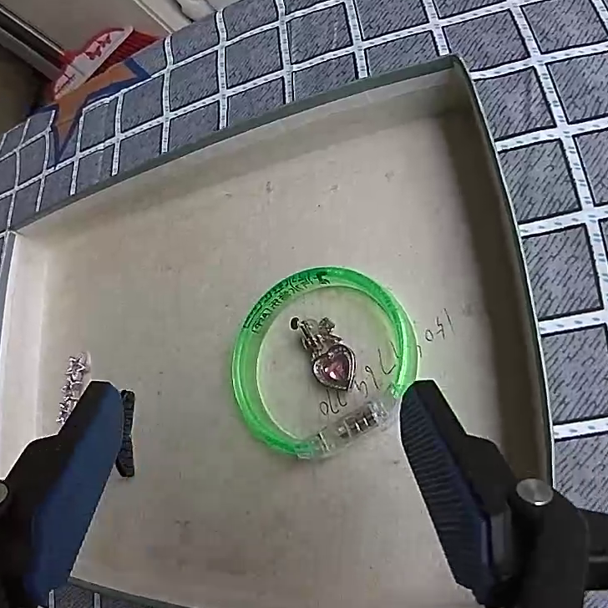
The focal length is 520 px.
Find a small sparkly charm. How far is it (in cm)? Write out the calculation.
Position in the image: (331, 355)
Edges: (313, 322), (346, 390)
Apparent size = √((346 − 313)² + (390 − 322)²) = 76 px
Real size ≈ 3.1 cm
Depth = focal length × real size ÷ apparent size = 520 × 3.1 ÷ 76 = 21.2 cm
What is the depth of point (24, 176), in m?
0.39
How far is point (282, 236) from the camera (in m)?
0.24
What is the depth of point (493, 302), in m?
0.18
